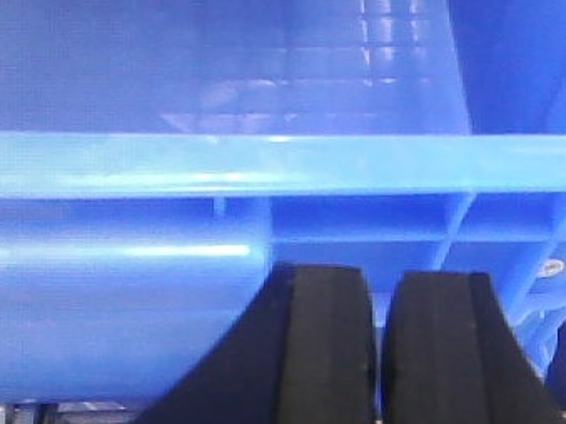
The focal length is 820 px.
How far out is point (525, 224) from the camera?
19.2 centimetres

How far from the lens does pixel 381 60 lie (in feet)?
1.318

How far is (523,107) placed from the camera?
302 mm

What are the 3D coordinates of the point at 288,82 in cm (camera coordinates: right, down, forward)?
(0.2, -6.2, 39.1)

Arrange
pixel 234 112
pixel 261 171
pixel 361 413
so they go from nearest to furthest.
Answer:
pixel 361 413
pixel 261 171
pixel 234 112

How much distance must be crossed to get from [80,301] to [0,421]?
11.6 centimetres

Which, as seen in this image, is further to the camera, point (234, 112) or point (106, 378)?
point (234, 112)

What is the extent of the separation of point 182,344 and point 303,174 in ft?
0.252

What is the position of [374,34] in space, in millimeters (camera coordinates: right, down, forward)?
(47, -91, 412)

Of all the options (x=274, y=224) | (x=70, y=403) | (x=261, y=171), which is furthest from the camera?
(x=70, y=403)

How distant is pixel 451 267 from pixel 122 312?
85 mm

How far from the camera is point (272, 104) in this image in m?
0.384

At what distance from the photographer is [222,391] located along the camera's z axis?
91 millimetres

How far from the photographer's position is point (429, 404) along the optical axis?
91 millimetres

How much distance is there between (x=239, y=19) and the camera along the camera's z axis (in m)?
0.414

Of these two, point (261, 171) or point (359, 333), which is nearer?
point (359, 333)

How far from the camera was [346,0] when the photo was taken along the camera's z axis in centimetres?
42.5

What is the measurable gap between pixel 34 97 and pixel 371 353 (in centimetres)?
31.1

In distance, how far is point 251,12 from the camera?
16.43 inches

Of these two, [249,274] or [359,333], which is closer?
[359,333]

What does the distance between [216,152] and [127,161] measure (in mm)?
17

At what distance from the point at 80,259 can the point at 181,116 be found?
0.206 m

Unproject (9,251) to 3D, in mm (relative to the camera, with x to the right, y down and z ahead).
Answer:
(-56, 8, 178)
